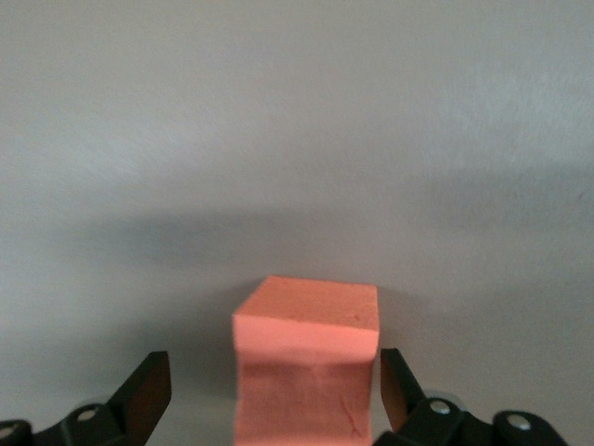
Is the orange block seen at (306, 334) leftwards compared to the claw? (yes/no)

No

